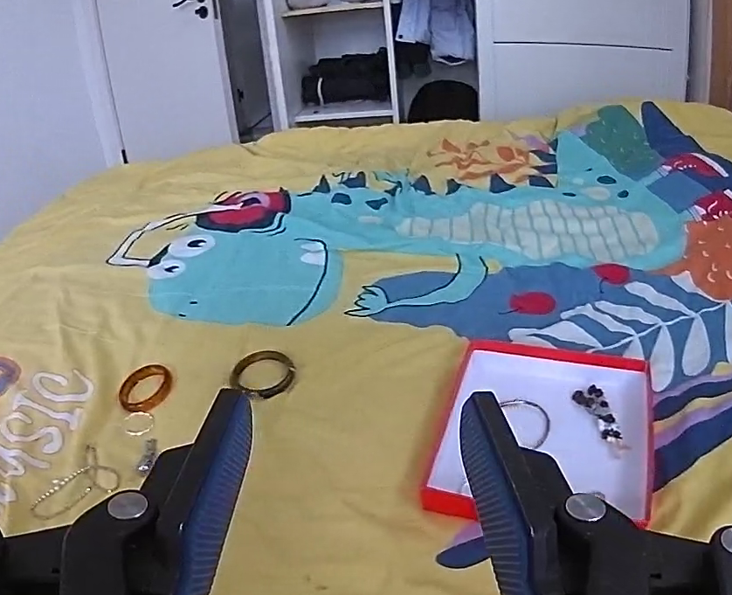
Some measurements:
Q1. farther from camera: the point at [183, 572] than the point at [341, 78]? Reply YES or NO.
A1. NO

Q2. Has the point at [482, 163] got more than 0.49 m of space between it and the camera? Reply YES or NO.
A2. YES

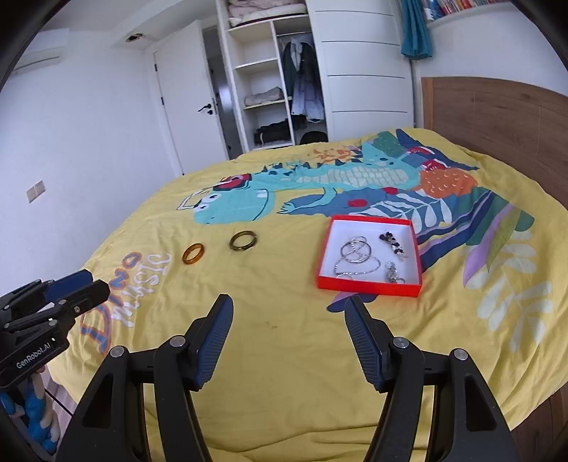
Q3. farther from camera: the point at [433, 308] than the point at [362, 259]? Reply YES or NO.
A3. NO

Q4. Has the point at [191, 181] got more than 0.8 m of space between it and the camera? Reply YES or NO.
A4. YES

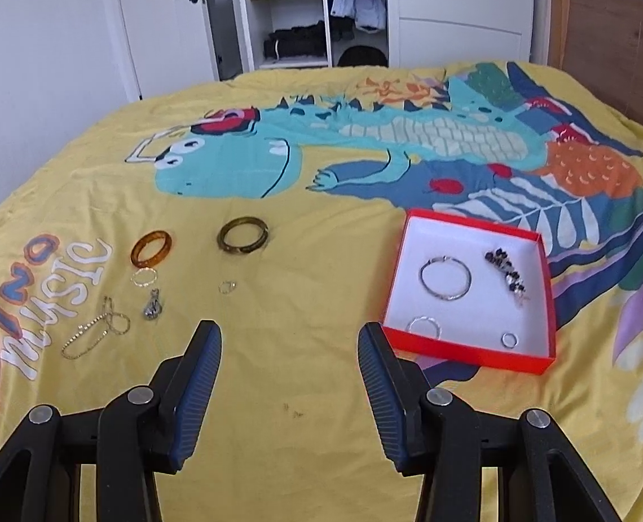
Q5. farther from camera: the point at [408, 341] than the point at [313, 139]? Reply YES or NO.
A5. NO

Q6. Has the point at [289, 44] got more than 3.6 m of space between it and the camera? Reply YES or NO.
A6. NO

